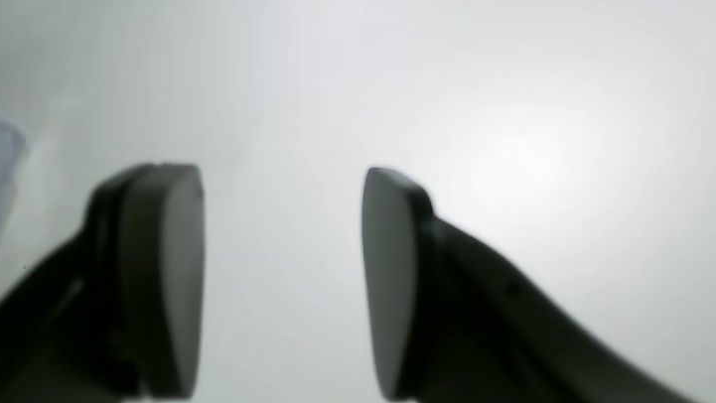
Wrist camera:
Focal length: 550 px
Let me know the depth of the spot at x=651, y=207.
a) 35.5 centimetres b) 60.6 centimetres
a)
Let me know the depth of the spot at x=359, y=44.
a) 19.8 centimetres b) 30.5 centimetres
b)
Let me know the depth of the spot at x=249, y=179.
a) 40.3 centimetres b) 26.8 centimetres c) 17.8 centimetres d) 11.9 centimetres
b)
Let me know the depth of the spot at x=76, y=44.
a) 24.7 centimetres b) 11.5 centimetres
a)
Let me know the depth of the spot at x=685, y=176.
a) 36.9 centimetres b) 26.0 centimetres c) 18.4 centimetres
a)
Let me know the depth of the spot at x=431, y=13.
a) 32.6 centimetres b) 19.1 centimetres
a)
